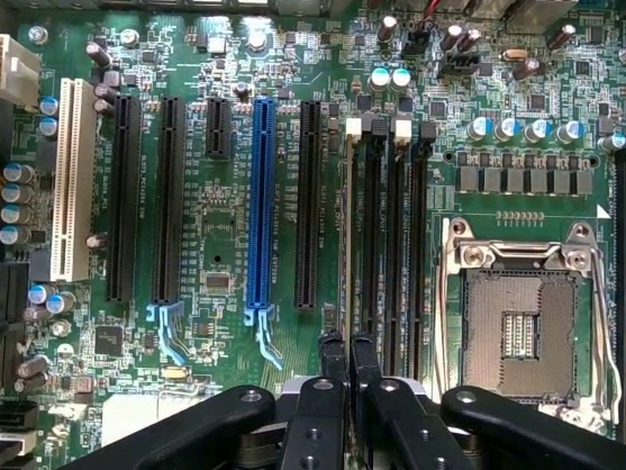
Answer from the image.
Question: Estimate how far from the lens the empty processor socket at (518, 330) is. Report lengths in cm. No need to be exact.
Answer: It's about 20 cm away.

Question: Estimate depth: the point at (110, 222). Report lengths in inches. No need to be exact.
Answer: The point at (110, 222) sits about 7 in away.

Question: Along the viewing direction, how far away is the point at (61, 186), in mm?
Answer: 182 mm, roughly.

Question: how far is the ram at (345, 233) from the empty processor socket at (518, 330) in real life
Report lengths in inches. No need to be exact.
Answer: Roughly 3 in in a straight line.

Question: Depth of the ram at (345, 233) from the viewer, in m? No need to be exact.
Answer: The depth is 0.19 m.

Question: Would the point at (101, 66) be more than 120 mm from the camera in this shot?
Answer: Yep.

